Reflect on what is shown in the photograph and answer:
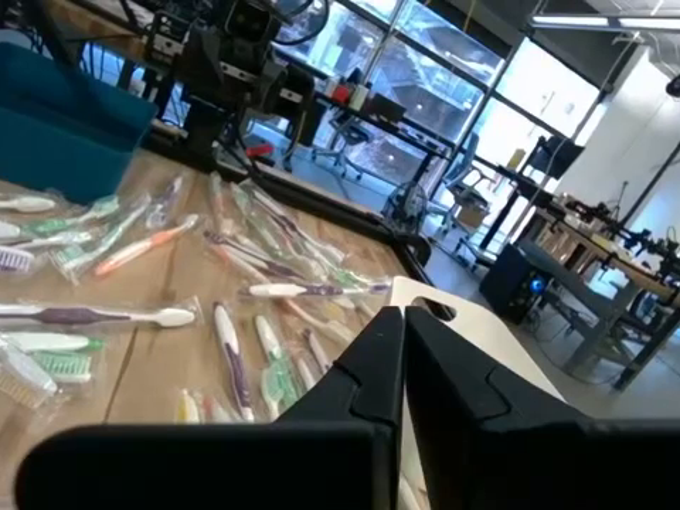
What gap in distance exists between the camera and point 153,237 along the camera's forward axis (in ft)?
1.486

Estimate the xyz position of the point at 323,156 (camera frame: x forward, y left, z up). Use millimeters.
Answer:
(4661, 158, 990)

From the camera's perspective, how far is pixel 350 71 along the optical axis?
4.282 metres

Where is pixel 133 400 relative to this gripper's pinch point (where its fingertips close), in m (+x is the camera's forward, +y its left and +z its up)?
(0.178, 0.142, -0.070)

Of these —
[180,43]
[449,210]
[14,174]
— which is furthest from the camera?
[449,210]

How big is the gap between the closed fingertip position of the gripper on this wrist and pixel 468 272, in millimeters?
4034

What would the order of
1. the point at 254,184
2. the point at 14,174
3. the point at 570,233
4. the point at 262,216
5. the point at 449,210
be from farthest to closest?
the point at 449,210 > the point at 570,233 > the point at 254,184 > the point at 262,216 > the point at 14,174

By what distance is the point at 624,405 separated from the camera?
9.685 feet

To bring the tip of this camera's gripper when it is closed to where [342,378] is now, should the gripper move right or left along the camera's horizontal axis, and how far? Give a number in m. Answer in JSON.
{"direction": "left", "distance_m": 0.017}

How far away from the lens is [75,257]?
369 mm

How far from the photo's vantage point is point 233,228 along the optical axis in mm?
561

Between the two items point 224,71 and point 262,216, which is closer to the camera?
point 224,71

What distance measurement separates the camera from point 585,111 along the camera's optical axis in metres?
4.327

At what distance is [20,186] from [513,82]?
4.627 meters

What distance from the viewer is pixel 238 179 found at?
71.5 centimetres

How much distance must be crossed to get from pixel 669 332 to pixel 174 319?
12.171 ft

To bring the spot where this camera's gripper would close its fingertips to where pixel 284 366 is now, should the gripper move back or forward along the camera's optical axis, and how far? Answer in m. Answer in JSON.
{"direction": "forward", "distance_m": 0.265}

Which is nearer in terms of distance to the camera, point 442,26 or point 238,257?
point 238,257

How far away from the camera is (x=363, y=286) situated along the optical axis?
0.578 metres

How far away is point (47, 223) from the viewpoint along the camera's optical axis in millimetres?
395

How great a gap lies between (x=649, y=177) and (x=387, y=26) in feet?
8.876

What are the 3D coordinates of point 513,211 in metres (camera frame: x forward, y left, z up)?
(4.247, -1.633, 0.406)

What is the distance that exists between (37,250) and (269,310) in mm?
191

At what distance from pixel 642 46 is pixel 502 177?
5.665 ft

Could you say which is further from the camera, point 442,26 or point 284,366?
point 442,26

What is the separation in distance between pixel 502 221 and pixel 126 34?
364.0cm

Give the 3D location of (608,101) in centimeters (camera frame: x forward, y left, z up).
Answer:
(421.6, -256.1, 146.6)
